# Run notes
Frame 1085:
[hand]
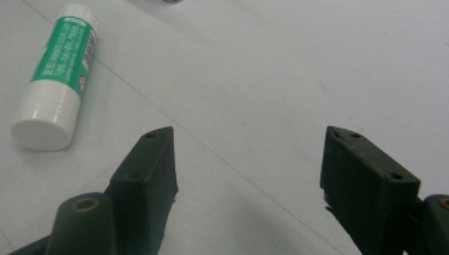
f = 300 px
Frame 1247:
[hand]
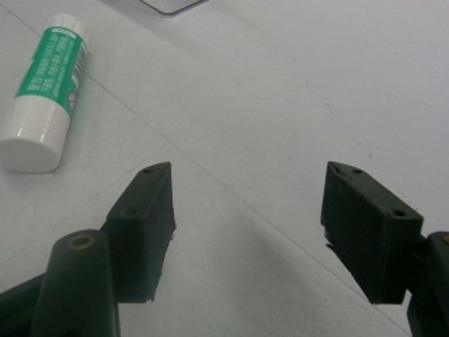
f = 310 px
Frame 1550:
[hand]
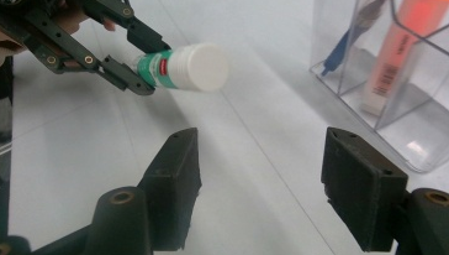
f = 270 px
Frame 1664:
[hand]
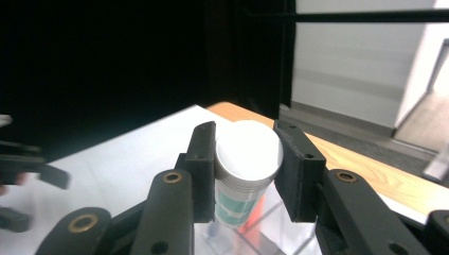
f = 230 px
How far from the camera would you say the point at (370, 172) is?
38.3 centimeters or so.

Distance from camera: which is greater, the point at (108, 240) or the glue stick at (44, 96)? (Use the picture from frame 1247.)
The glue stick at (44, 96) is the more distant one.

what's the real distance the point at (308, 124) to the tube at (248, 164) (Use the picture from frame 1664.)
I get 172.8 centimeters.

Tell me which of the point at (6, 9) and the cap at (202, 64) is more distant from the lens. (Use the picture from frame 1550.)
The point at (6, 9), it's more distant.

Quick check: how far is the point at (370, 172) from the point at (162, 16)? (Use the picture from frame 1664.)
Straight line: 103.4 centimeters.

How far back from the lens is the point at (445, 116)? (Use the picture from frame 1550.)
It's about 13.1 centimeters away.

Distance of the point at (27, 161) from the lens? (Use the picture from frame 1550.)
Somewhere near 24.9 centimeters.

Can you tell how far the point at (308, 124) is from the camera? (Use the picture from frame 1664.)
That's 170.2 centimeters.

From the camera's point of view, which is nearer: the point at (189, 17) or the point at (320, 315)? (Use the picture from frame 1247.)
The point at (320, 315) is nearer.

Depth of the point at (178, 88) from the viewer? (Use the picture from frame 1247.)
Approximately 18.3 centimeters.

